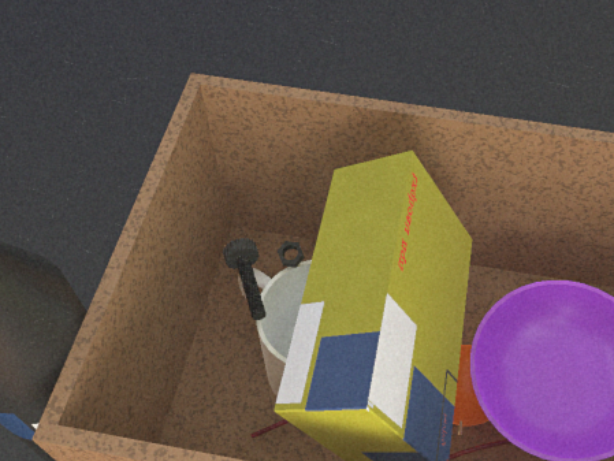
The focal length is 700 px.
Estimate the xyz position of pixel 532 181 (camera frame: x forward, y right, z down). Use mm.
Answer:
(488, 160, -35)

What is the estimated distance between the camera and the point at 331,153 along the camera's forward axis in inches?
20.15

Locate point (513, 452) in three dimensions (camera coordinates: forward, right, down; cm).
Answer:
(49.6, 15.1, 16.1)

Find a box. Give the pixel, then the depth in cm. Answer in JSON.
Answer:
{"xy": [380, 322], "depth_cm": 35.2}

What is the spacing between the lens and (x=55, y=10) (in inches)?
31.44

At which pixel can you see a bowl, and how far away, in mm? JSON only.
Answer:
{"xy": [565, 371], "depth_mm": 470}

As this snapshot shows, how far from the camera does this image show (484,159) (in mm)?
480

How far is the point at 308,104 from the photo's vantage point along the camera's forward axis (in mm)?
476

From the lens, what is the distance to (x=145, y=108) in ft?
2.326

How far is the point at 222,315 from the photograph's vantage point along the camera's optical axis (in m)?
0.570

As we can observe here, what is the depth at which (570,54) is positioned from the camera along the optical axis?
73.6 centimetres

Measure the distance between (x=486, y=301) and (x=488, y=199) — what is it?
99mm

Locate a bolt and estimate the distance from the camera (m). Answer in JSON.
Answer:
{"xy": [242, 261], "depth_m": 0.486}

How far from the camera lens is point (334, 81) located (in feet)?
2.373
